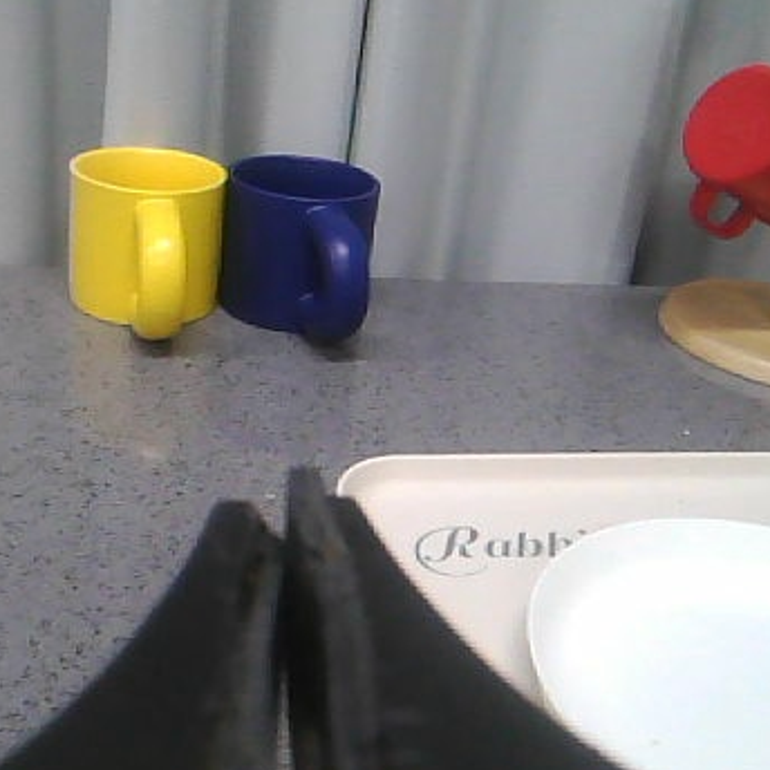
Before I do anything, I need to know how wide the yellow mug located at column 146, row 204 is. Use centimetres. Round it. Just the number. 8
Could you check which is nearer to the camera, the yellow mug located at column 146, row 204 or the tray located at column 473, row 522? tray
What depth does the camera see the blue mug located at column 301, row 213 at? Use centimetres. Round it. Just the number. 59
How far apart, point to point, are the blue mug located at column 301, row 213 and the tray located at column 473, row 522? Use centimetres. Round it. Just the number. 21
